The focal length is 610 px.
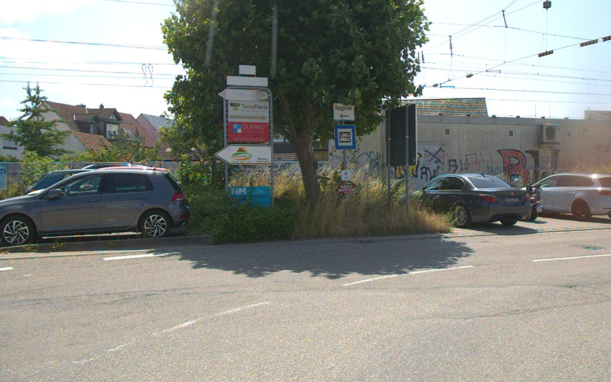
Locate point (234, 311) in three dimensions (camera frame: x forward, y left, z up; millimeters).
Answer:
(7049, 809, -1312)

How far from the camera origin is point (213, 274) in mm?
9689

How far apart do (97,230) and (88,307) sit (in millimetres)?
5530

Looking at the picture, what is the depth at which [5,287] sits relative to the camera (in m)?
8.69

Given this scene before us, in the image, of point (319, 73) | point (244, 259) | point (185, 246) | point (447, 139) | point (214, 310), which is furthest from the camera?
point (447, 139)

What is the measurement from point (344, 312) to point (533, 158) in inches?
798

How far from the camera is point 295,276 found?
950 centimetres

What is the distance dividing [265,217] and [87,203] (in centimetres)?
369

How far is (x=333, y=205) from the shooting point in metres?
14.5

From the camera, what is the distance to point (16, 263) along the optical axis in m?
10.7

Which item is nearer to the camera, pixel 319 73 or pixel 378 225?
pixel 319 73

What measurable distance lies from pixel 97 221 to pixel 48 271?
2.85m

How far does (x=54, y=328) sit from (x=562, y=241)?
35.9 feet

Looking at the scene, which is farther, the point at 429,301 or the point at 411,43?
the point at 411,43

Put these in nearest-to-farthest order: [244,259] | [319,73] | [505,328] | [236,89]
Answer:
1. [505,328]
2. [244,259]
3. [319,73]
4. [236,89]

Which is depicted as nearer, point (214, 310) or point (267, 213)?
point (214, 310)

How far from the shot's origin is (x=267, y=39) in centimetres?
1508

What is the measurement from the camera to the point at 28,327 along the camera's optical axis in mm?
6413

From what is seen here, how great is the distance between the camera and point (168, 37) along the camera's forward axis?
1673 centimetres

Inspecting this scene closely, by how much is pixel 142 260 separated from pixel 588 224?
12.3 metres

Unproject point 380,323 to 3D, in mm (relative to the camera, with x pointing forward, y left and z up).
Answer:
(6406, -782, -1321)

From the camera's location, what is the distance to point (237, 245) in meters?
12.8

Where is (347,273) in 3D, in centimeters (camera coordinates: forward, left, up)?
(960, -65, -123)
